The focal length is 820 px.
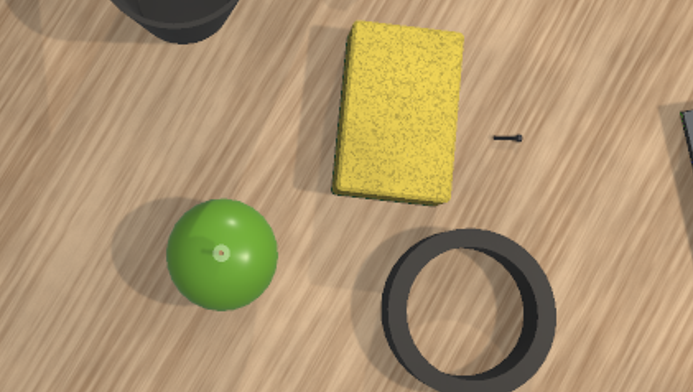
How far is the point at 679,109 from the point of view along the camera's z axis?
544 mm

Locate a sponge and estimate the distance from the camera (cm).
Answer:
(399,114), 48.7 cm

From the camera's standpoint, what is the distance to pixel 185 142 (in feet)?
1.640

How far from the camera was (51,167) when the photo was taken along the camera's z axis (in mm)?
487

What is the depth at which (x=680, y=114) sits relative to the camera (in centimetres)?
54.3

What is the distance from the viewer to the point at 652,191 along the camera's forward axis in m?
0.537
